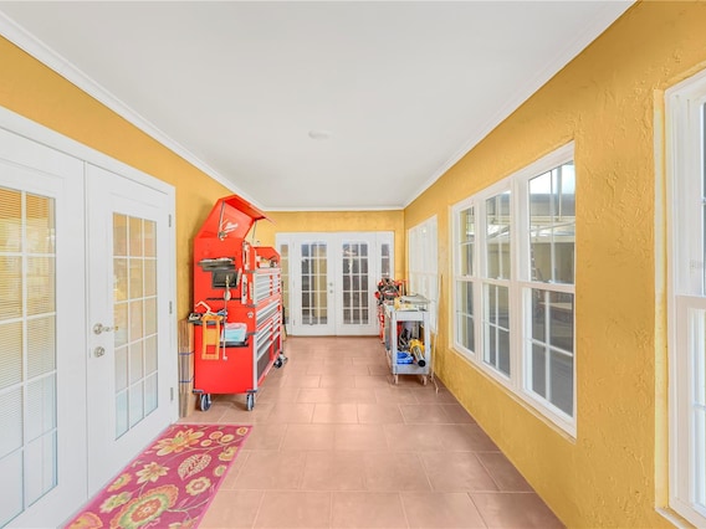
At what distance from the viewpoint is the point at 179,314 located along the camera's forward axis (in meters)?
2.72

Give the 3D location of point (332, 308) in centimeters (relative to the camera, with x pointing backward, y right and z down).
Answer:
(-594, -43, 89)

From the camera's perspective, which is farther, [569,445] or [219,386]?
[219,386]

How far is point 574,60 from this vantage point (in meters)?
1.59

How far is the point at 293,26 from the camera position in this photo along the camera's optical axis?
4.47ft

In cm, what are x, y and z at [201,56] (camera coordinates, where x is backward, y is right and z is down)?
(-153, -80, -110)

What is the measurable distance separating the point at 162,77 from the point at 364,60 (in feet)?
3.92

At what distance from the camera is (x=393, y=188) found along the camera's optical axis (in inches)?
177

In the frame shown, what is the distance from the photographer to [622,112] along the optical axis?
135 centimetres

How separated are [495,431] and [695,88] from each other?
2.31 meters

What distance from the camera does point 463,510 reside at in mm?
1765

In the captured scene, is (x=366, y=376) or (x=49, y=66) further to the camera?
(x=366, y=376)

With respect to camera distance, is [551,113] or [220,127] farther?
[220,127]

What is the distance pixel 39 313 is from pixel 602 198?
287 centimetres

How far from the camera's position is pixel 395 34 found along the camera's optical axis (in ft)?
4.73

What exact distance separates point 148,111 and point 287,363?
11.3 feet

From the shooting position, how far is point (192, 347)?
9.20 feet

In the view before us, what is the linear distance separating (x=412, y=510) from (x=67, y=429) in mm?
2033

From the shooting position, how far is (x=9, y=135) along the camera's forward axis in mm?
1312

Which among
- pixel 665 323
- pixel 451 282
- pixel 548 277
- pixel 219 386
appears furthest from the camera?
pixel 451 282

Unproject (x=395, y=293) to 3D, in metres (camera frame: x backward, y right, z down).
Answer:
(-4.92, 0.68, 0.48)

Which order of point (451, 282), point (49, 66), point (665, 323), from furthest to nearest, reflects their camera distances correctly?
point (451, 282) → point (49, 66) → point (665, 323)

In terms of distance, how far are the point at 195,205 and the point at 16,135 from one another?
67.8 inches
